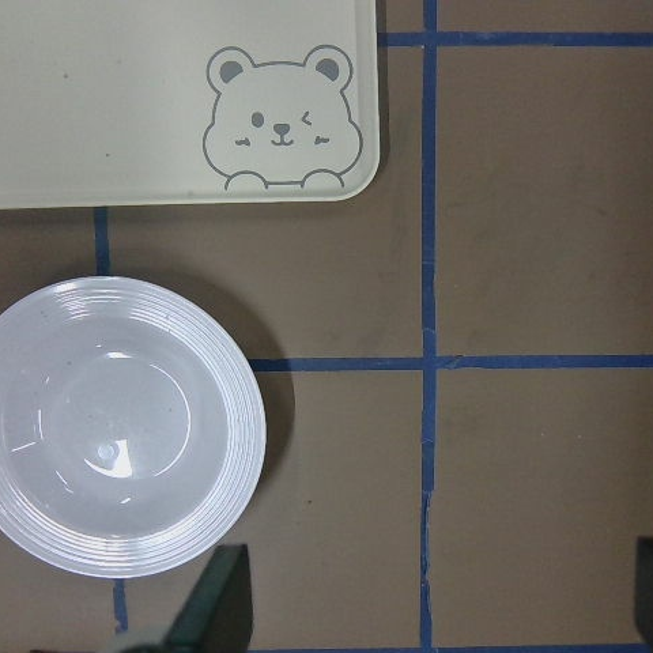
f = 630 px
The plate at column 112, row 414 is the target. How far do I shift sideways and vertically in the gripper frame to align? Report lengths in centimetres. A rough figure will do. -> You'd move 22 centimetres to the left and 4 centimetres down.
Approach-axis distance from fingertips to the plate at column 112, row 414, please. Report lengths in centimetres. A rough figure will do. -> 32 centimetres.
